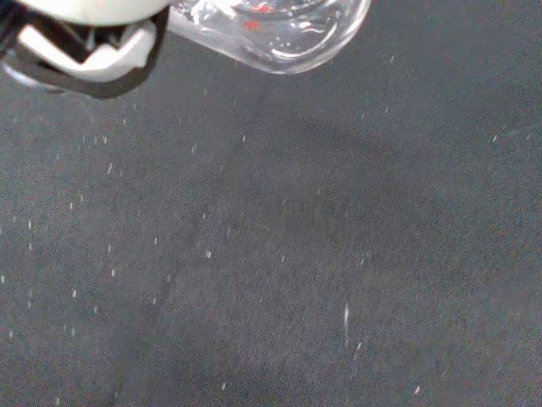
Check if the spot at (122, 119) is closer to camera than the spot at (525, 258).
No
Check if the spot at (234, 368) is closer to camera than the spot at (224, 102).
Yes
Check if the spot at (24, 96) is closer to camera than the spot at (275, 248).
No
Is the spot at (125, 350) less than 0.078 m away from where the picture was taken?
No
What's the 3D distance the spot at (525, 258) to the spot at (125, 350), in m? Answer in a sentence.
The direct distance between the spot at (525, 258) and the spot at (125, 350) works out to 0.154 m.
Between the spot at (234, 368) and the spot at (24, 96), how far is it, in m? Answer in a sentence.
The segment joining the spot at (24, 96) and the spot at (234, 368) has a length of 0.188 m.
